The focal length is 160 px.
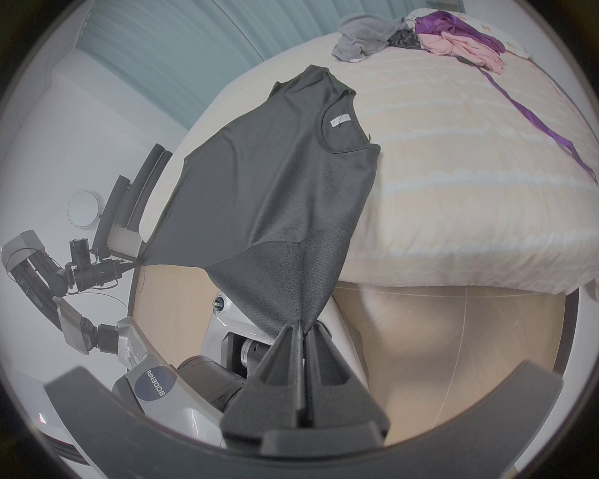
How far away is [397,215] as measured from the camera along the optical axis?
5.69 inches

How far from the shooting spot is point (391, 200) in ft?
0.487

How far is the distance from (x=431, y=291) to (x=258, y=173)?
58.2cm

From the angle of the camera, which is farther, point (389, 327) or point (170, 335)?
point (170, 335)

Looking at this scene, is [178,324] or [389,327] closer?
[389,327]

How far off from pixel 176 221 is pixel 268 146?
30.4cm

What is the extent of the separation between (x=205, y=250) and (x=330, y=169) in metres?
0.236

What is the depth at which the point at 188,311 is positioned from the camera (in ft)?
2.981

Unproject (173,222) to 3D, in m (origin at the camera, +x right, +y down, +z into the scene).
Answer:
(-0.340, -0.046, 0.366)

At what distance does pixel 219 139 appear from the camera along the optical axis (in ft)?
1.367

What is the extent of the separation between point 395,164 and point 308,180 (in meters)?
0.104

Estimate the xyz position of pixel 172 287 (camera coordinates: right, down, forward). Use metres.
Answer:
(-1.041, 0.396, 1.088)

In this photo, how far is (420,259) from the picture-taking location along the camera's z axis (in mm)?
152

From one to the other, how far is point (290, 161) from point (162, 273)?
5.704 ft

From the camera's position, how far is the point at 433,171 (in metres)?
0.134

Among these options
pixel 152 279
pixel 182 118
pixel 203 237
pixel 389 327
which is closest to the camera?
pixel 203 237

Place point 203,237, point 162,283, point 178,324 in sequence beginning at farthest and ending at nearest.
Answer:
point 162,283, point 178,324, point 203,237

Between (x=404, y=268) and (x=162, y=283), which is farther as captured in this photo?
(x=162, y=283)

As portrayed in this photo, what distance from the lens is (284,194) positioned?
0.641 ft

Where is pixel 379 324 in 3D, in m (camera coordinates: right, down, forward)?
(0.259, 0.274, 0.452)

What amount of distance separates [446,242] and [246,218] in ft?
0.800

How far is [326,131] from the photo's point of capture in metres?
0.217

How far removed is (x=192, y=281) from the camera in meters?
0.966
